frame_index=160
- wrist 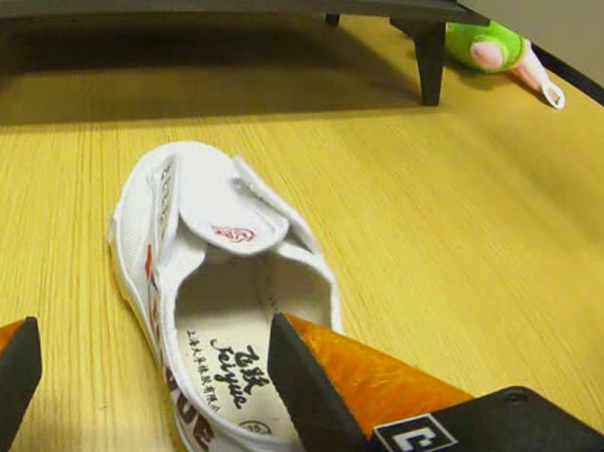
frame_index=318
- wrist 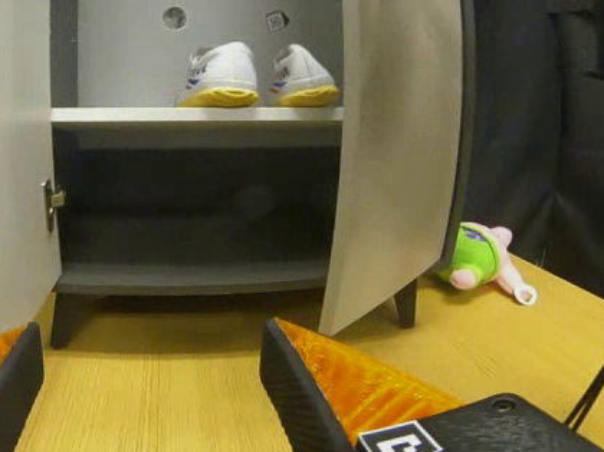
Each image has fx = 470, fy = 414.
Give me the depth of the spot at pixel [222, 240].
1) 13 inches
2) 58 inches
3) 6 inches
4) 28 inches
4
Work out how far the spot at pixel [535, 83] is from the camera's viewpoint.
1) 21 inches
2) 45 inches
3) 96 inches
2
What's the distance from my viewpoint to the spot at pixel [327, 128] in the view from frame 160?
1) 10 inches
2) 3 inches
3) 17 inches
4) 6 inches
3
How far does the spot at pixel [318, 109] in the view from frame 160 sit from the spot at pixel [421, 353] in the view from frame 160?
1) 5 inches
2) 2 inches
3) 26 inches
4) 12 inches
4
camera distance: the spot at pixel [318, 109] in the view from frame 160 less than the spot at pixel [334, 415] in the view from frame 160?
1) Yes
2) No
2
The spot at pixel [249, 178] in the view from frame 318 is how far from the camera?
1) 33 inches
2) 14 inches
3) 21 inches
1
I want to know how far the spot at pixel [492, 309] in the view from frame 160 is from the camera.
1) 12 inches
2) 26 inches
1
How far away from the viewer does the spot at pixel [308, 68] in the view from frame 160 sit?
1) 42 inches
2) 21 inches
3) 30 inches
2
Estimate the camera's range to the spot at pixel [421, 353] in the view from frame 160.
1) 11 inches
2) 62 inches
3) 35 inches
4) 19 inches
1
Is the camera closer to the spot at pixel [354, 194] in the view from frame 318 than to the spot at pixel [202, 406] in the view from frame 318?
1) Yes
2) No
1
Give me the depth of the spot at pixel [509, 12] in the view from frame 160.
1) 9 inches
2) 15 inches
2
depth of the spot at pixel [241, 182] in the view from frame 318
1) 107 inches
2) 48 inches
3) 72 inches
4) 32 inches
4
